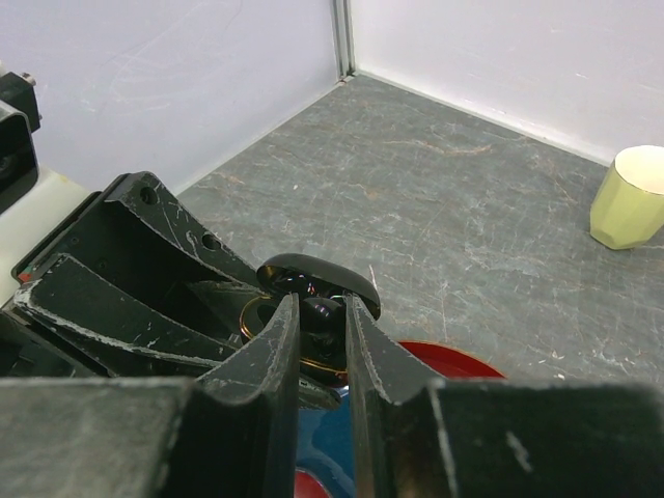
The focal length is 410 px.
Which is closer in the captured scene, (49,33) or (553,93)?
(49,33)

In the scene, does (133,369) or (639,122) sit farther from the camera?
(639,122)

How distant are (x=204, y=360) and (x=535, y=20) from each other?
0.675 metres

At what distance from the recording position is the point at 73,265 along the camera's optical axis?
14.4cm

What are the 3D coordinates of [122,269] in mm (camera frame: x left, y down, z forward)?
(89, 8, 173)

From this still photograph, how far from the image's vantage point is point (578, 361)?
43.8 centimetres

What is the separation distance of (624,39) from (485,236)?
1.027ft

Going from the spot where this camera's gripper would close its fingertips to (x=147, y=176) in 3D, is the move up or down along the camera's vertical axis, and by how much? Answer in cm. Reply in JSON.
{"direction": "up", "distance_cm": 5.2}

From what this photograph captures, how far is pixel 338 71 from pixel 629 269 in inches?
27.26

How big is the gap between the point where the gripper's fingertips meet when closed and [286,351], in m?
0.055

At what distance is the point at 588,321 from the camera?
46.5 centimetres

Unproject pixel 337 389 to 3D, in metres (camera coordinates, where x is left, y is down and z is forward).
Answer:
(-0.003, 0.059, 0.171)

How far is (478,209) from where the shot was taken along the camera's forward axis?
59.0cm

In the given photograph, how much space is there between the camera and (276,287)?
17.1 cm

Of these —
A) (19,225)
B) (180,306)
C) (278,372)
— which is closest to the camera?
(278,372)

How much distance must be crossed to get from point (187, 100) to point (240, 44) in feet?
0.453

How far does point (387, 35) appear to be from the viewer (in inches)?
31.18

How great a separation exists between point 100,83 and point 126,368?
22.78 inches

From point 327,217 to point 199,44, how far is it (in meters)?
0.360

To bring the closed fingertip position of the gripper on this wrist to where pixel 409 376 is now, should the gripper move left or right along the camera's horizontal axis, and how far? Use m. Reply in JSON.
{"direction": "right", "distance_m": 0.017}

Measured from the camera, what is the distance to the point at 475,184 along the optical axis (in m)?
0.621

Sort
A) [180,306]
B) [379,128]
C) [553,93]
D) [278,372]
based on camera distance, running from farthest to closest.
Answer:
[379,128] > [553,93] > [180,306] > [278,372]

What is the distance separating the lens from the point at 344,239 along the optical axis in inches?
22.99

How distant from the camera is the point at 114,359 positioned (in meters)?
0.152

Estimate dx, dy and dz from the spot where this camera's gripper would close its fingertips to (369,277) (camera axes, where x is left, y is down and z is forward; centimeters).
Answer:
(-5.5, 1.6, 39.0)

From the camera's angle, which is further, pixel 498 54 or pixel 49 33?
pixel 498 54

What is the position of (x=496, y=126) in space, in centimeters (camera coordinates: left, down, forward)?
(-28.9, -21.6, 70.2)
